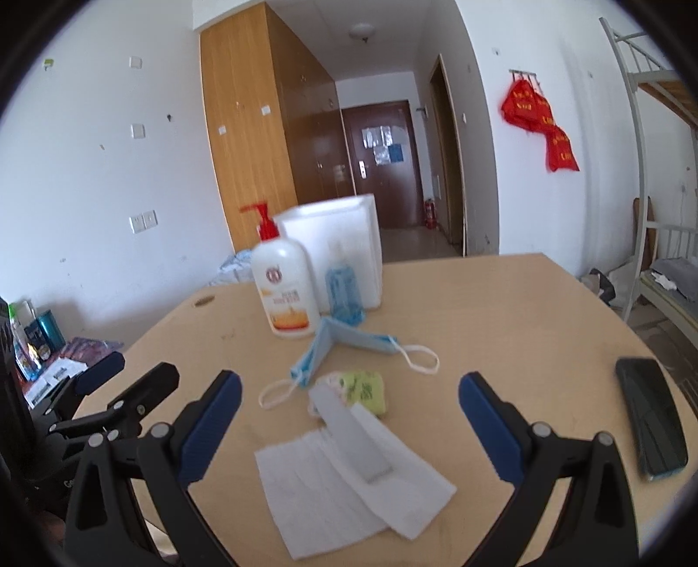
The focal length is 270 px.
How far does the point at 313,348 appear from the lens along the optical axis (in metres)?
0.305

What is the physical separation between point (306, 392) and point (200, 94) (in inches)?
84.88

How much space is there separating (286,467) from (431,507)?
125 millimetres

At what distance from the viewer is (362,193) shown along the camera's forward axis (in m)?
3.915

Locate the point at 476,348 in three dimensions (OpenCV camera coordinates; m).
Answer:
(0.154, 0.062, 0.296)

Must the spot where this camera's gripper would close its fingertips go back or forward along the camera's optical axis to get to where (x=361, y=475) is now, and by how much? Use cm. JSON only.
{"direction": "forward", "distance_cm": 4.7}

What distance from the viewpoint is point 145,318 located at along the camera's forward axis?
106.0cm

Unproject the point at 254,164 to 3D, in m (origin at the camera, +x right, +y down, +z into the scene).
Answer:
(-0.641, -0.892, 1.568)

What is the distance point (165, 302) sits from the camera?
120.5cm

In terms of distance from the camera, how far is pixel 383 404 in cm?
23.6

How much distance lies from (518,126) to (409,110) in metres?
2.758

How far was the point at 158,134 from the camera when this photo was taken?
1037 millimetres

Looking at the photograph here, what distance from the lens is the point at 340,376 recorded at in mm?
270

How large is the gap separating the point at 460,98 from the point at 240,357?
2.216m

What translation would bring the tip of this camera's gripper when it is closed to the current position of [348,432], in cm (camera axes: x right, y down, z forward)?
(-0.3, 7.9, 7.9)

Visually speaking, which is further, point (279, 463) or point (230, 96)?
point (230, 96)

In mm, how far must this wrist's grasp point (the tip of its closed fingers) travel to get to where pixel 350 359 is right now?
201

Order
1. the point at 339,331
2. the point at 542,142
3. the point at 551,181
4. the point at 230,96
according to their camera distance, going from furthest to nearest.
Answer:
the point at 230,96
the point at 551,181
the point at 542,142
the point at 339,331

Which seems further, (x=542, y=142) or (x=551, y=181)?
(x=551, y=181)

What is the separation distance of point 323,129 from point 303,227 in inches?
101.58

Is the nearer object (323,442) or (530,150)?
(323,442)

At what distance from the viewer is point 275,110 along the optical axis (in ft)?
4.530

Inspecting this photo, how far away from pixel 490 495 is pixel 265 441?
207 mm

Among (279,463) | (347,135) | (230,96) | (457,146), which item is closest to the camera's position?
(279,463)

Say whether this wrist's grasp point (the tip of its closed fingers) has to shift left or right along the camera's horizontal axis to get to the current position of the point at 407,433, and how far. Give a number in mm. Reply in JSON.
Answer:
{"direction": "right", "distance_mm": 50}

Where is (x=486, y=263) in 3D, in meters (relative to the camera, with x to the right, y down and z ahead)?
(0.290, -0.071, 0.516)

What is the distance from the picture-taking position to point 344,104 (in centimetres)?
328.4
